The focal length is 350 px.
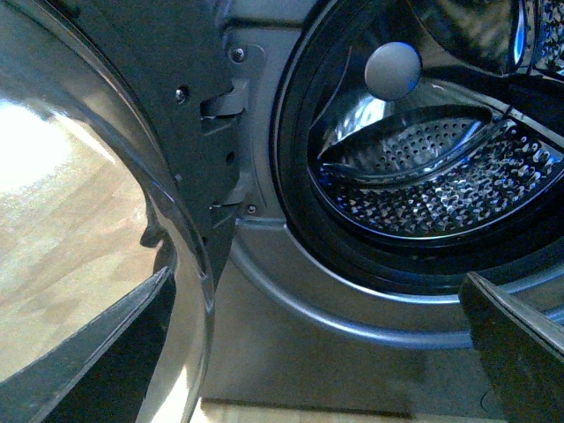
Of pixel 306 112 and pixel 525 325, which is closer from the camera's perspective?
pixel 525 325

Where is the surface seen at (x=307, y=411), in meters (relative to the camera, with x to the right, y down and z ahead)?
(0.044, 0.339, 0.609)

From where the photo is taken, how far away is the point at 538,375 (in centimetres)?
7.2

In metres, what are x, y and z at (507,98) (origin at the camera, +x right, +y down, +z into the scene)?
(0.424, -0.222, 0.655)

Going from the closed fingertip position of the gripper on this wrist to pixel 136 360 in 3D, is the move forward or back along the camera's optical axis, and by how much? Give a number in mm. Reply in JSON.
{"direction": "back", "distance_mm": 23}

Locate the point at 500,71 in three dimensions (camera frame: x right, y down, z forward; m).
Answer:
(0.409, -0.271, 0.652)

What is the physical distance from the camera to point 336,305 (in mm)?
452

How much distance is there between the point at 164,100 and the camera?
212 mm

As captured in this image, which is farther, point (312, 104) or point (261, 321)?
point (261, 321)

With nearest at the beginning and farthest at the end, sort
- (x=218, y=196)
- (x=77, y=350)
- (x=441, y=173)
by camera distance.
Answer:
(x=77, y=350) → (x=218, y=196) → (x=441, y=173)

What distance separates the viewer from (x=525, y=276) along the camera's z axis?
43.7 cm

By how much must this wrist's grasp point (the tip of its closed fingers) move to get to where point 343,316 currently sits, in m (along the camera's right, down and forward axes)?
(0.071, 0.113, 0.360)

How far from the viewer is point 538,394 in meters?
0.072

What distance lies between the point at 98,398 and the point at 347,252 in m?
0.378

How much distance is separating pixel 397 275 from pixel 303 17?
32.8cm

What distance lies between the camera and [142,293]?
8.3 centimetres

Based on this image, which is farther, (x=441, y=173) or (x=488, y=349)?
(x=441, y=173)

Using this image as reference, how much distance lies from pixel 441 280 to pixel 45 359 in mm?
482

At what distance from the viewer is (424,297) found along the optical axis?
18.15 inches

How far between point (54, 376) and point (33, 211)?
163 mm

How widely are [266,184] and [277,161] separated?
2.9cm

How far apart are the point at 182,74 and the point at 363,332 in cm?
38.4

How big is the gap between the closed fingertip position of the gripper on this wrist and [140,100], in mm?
152

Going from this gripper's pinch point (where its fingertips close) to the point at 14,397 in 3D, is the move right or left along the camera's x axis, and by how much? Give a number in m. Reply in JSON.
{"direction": "left", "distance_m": 0.054}

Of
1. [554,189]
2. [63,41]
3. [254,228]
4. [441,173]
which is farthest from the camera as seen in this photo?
[441,173]

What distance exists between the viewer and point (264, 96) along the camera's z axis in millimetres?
308

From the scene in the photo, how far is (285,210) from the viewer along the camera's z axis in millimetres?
379
